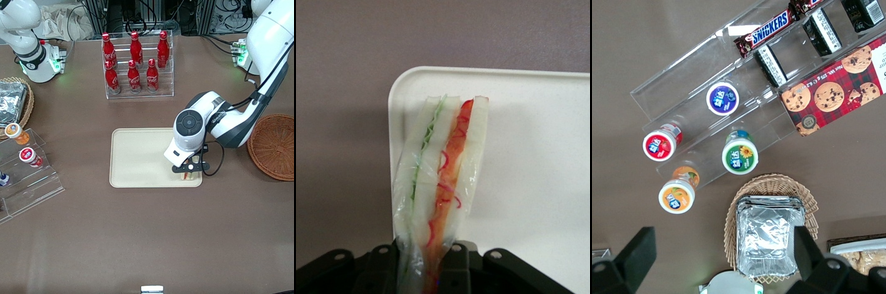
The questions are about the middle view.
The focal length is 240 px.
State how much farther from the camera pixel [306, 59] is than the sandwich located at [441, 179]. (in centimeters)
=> 9.5cm.
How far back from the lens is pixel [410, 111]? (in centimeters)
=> 23.4cm.
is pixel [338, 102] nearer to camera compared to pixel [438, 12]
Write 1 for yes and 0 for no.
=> 0
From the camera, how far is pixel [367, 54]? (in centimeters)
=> 23.2cm.
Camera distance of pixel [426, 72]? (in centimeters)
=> 22.4cm.
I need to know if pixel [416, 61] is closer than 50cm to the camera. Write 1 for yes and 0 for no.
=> 1
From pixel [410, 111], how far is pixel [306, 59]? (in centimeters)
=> 11.3cm.
